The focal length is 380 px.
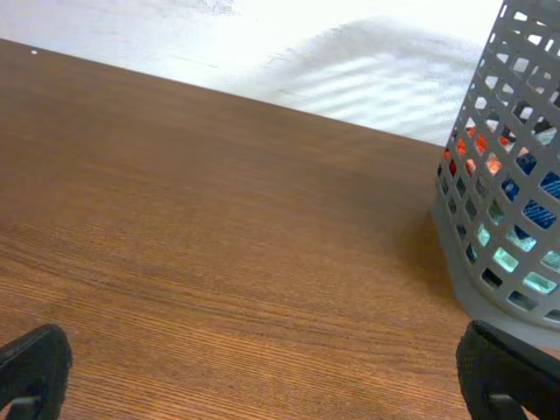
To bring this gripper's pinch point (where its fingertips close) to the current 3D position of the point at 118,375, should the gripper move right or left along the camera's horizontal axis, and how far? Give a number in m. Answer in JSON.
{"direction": "left", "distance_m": 0.099}

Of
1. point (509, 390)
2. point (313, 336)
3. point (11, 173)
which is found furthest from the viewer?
point (11, 173)

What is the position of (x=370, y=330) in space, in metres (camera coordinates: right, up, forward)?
(0.071, -0.095, 0.300)

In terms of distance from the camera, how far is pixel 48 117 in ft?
1.475

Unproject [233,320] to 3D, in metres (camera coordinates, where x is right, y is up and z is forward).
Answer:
(-0.035, -0.082, 0.282)

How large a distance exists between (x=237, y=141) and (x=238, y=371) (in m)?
0.313

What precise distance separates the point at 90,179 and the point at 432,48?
0.477 m

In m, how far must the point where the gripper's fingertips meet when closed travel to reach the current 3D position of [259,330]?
0.193

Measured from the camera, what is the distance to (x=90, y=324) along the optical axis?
0.839 feet

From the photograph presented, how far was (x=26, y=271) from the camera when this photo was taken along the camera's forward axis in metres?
0.278

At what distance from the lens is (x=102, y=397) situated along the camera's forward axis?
222mm

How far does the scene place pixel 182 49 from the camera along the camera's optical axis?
1.915ft

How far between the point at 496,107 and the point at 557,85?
65 mm

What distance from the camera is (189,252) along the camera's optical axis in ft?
1.069

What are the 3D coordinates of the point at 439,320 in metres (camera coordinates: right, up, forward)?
(0.135, -0.093, 0.321)

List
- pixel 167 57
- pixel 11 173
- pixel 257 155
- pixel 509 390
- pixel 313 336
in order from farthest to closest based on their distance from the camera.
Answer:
1. pixel 167 57
2. pixel 257 155
3. pixel 11 173
4. pixel 313 336
5. pixel 509 390

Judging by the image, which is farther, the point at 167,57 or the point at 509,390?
the point at 167,57

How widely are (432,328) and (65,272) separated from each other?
0.294m

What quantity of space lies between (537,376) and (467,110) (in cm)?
34.7

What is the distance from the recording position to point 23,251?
0.291 m

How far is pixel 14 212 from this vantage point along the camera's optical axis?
12.62 inches

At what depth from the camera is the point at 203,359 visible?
25.3 centimetres

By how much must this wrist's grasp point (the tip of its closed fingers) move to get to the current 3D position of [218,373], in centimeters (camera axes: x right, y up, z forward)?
(-3.8, -7.4, 15.3)

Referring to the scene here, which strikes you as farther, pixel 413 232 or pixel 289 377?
pixel 413 232

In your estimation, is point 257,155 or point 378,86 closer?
point 257,155

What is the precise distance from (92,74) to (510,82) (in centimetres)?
55.1

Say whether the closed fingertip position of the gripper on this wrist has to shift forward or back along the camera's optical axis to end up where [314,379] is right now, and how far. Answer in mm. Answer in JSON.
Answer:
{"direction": "forward", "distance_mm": 162}
